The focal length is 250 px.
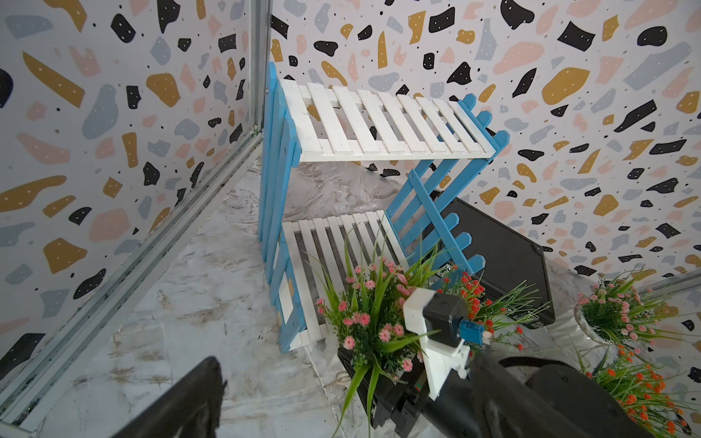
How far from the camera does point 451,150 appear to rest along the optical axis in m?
0.29

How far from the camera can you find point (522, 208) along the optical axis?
64.1cm

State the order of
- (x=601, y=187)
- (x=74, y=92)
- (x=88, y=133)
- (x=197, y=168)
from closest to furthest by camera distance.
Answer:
1. (x=74, y=92)
2. (x=88, y=133)
3. (x=197, y=168)
4. (x=601, y=187)

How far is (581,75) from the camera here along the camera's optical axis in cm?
43.0

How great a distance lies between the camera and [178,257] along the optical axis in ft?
1.29

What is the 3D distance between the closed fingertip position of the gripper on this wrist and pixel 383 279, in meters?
0.17

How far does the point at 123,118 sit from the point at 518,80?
0.64m

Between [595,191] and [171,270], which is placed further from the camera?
[595,191]

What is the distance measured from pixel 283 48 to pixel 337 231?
15.16 inches

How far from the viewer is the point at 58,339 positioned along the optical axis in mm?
321

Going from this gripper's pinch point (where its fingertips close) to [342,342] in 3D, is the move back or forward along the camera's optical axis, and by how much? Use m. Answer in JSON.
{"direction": "forward", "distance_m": 0.155}

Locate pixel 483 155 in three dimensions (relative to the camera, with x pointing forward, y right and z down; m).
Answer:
(0.316, 0.177, -0.086)

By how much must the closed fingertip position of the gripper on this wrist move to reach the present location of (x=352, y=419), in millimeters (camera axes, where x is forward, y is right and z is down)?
(259, 9, 210)

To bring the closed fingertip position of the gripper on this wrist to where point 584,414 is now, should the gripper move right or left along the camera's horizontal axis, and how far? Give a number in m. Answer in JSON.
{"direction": "right", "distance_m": 0.155}

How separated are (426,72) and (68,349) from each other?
69.3cm

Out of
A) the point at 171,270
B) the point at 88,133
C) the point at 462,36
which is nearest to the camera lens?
the point at 88,133

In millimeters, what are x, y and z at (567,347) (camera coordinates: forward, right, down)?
(536, 484, 247)

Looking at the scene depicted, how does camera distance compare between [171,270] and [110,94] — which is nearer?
[110,94]

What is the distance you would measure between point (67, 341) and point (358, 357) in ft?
1.27

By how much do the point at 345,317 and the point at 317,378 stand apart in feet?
0.58

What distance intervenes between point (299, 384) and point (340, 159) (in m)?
0.31

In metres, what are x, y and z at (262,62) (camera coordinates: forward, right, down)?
(0.538, -0.184, -0.337)

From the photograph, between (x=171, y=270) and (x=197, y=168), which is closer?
(x=171, y=270)

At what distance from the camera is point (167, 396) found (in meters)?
0.07

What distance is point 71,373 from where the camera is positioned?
29.0cm

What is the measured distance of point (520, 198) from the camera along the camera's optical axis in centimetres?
62.3

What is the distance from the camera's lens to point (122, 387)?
297mm
